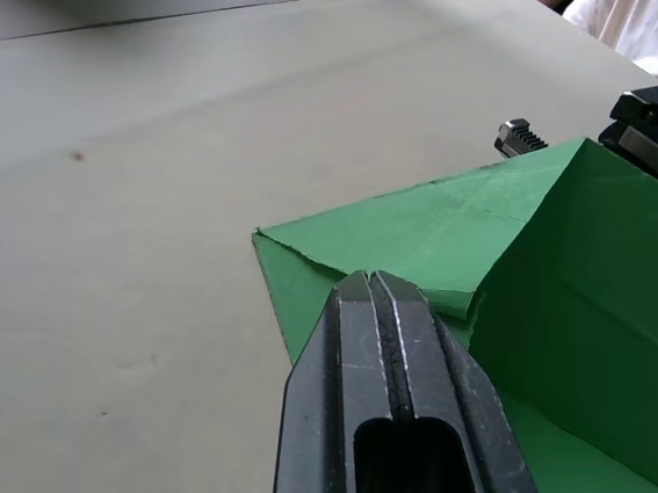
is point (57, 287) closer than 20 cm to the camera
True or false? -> True.
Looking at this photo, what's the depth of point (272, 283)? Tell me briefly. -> Seen from the camera, point (272, 283) lies at a depth of 13.0 cm.
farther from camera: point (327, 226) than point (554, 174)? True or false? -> True.
